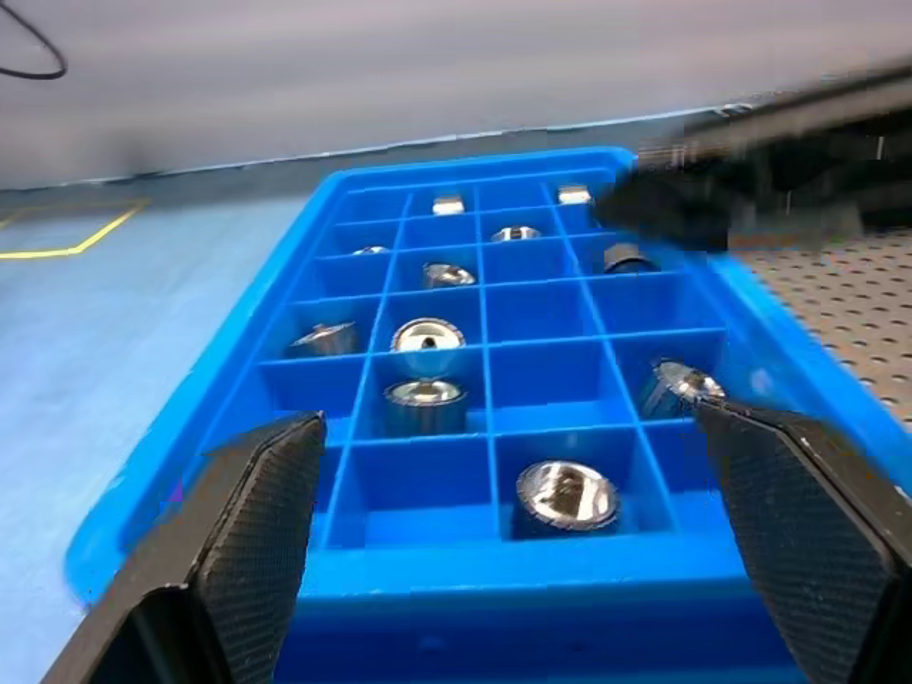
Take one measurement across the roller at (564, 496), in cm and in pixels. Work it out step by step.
True size ~ 3.4 cm
Endpoints: (517, 496), (617, 496)
Apparent size = 617 - 517 = 100 px
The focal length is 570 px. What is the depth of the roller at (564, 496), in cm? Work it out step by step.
Distance = focal length * true size / apparent size = 570 * 3.4 / 100 = 19.4 cm
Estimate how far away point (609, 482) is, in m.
0.195
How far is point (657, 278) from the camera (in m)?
0.279
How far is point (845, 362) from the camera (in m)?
0.286
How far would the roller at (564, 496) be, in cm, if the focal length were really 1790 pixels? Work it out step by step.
Distance = focal length * true size / apparent size = 1790 * 3.4 / 100 = 60.9 cm
